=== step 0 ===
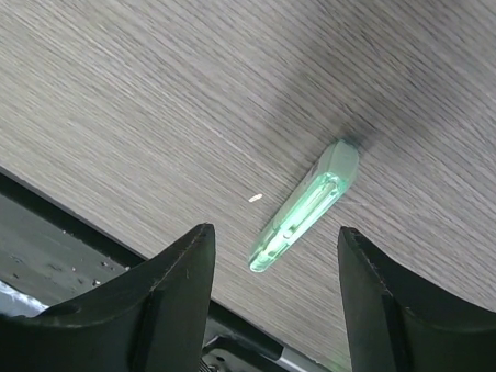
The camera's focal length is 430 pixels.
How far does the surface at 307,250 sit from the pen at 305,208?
2.4 inches
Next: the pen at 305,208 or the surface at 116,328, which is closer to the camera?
the surface at 116,328
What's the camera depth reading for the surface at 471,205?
6.7 inches
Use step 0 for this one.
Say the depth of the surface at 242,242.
9.1 inches
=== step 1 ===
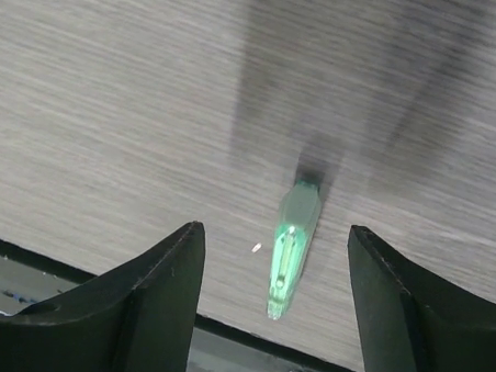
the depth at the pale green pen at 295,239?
6.0 inches
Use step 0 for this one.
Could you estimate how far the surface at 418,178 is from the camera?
6.7 inches
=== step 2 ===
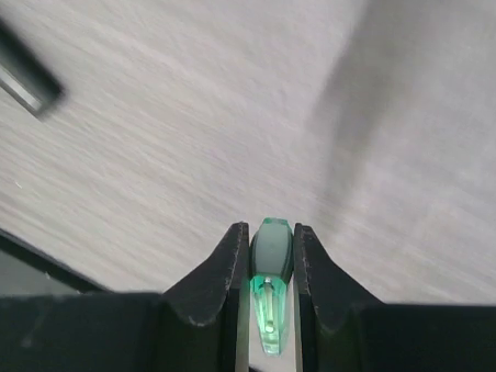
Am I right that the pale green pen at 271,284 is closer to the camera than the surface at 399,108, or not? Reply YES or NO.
YES
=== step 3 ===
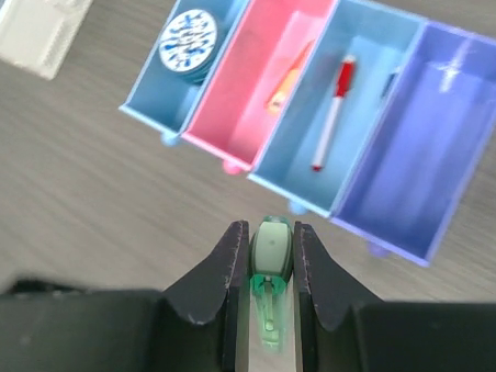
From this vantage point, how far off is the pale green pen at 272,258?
5.2 inches
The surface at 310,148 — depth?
15.8 inches
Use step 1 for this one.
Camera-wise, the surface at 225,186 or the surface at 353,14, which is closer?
the surface at 353,14
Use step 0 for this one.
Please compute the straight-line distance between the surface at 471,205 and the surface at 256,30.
4.4 inches
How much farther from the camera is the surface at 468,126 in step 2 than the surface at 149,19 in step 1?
1.5 inches
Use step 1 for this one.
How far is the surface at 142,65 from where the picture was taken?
5.9 inches
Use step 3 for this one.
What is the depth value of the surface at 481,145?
11.3 inches
